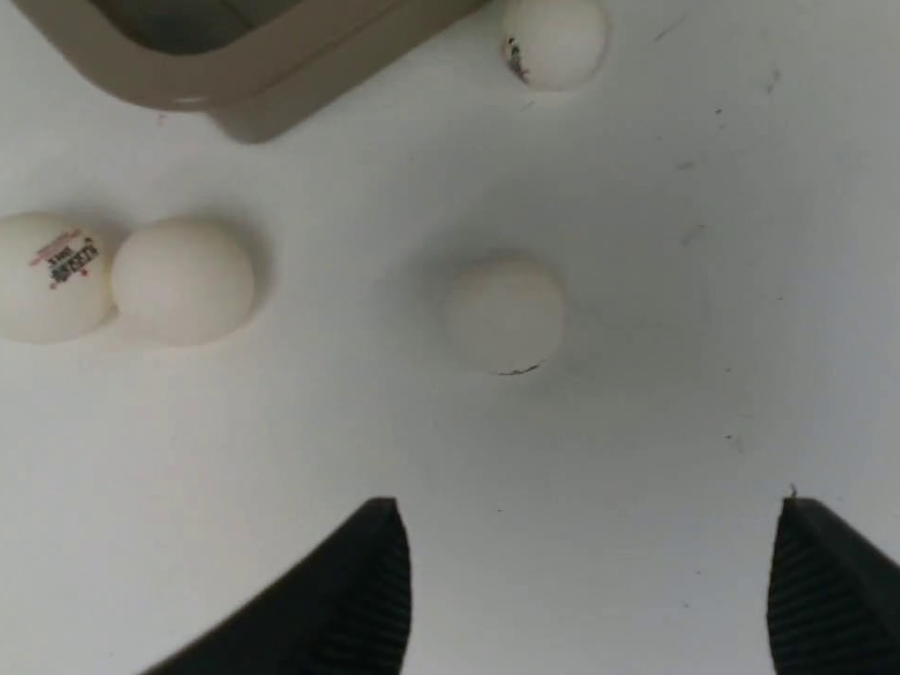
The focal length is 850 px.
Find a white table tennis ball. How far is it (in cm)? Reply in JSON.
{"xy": [41, 261], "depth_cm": 24.3}
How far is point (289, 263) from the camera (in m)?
0.30
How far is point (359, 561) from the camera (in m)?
0.10
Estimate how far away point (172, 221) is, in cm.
26.4
